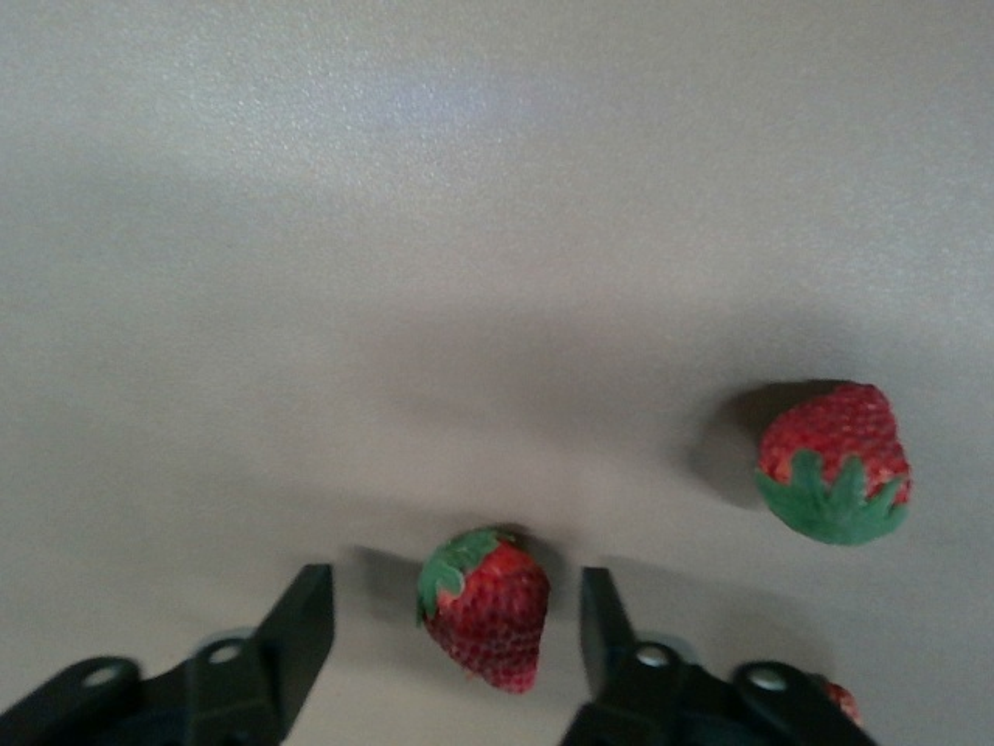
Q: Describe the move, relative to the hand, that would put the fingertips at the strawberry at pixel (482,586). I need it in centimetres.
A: 0.6 cm right, 1.3 cm up and 2.3 cm back in the gripper frame.
